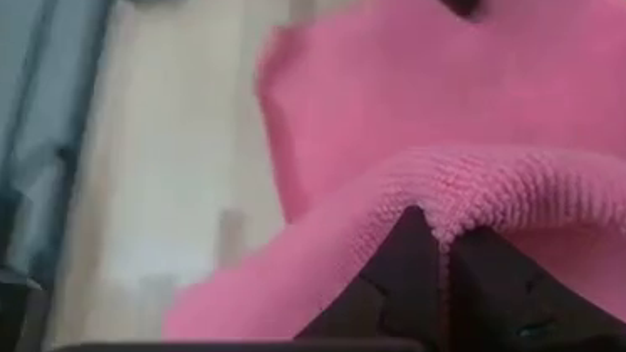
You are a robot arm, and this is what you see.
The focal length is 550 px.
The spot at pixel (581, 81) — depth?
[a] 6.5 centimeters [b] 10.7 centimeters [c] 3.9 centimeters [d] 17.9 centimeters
d
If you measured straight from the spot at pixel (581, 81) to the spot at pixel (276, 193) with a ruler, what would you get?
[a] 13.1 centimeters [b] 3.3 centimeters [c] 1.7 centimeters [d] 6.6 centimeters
a
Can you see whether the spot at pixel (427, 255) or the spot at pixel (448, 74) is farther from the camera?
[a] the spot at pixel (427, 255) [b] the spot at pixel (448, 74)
b
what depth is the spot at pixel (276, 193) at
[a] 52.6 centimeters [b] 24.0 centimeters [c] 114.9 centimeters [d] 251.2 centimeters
b
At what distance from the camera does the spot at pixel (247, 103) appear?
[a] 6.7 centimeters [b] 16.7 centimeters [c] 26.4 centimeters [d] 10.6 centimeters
c
